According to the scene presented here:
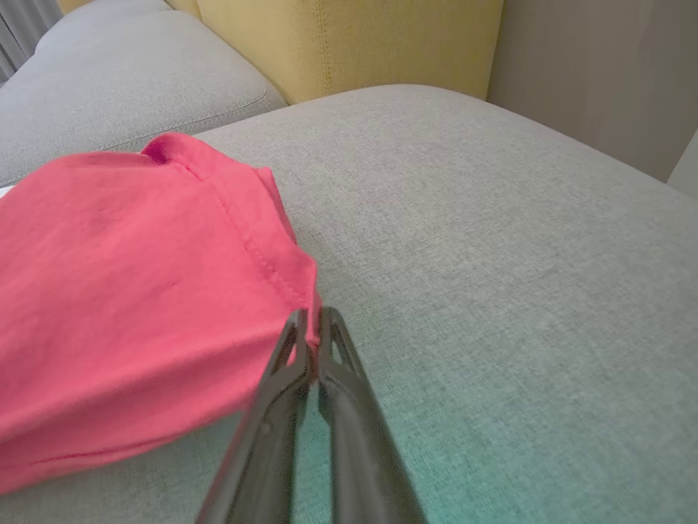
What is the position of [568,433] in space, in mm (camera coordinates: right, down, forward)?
(77, 60, 128)

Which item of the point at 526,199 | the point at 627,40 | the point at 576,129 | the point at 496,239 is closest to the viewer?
the point at 496,239

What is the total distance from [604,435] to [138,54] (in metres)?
0.85

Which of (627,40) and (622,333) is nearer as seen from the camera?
(622,333)

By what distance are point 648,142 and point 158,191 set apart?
27.11 inches

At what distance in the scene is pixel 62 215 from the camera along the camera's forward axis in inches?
5.41

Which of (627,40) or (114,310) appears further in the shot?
(627,40)

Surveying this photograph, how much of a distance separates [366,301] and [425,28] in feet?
1.56

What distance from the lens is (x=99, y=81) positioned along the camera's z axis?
55.1cm

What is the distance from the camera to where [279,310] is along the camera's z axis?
12.2 centimetres

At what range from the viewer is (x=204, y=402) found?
108 millimetres

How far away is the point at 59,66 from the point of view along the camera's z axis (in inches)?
27.01

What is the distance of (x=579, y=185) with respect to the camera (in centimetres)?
24.0

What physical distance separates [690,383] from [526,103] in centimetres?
55.3

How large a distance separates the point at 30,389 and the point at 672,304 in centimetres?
25.9

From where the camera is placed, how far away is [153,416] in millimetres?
106

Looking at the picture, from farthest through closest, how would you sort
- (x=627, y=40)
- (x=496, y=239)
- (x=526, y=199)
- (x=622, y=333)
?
(x=627, y=40), (x=526, y=199), (x=496, y=239), (x=622, y=333)

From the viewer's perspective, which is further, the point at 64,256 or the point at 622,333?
the point at 622,333

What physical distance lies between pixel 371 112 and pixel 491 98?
0.38m

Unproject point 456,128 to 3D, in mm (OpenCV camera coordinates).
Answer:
(84, -105, 303)

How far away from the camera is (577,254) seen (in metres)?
0.19

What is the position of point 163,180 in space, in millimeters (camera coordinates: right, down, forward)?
(-85, -37, 160)

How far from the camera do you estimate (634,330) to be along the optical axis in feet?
0.52
